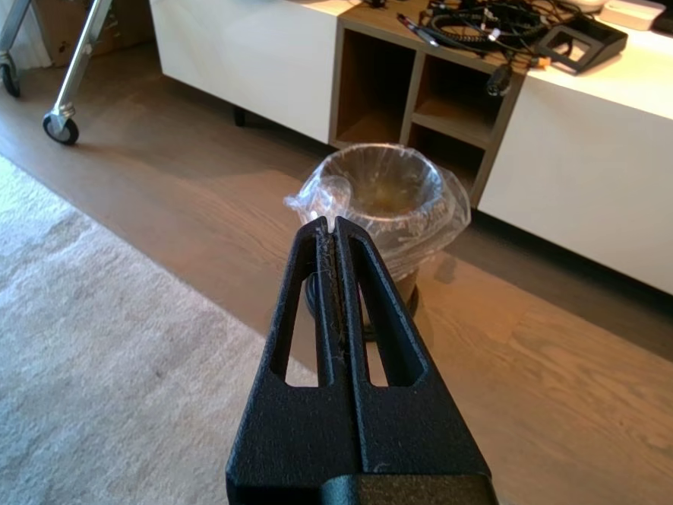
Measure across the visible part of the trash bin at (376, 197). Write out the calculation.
Actual size ~ 24.7 cm
Edge pixels: (327, 156), (440, 250)
Size in the image = sqrt((440 - 327)**2 + (250 - 156)**2) = 147 px
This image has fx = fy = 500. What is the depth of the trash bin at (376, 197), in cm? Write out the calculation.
Distance = focal length * actual size / size in the image = 500 * 24.7 / 147 = 84.0 cm
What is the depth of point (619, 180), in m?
0.827
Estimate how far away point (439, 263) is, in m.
1.103
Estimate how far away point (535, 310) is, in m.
1.015
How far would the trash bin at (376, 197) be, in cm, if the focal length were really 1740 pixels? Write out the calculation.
Distance = focal length * actual size / size in the image = 1740 * 24.7 / 147 = 292.4 cm
